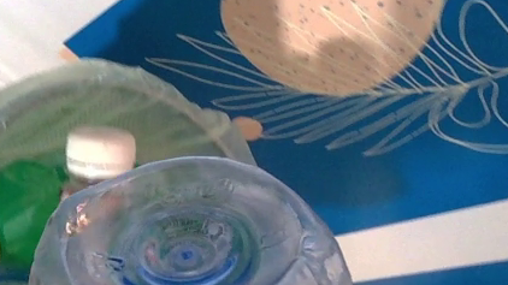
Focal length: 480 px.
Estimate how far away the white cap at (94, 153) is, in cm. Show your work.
Physical span ≈ 3.2 cm
Edge pixels: (66, 153), (135, 153)
Span in the image = 135 − 66 = 69 px
Depth = focal length × physical span / span in the image = 480 × 3.2 / 69 = 22.3 cm
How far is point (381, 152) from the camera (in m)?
0.497
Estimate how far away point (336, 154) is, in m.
0.513
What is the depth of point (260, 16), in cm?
40.3
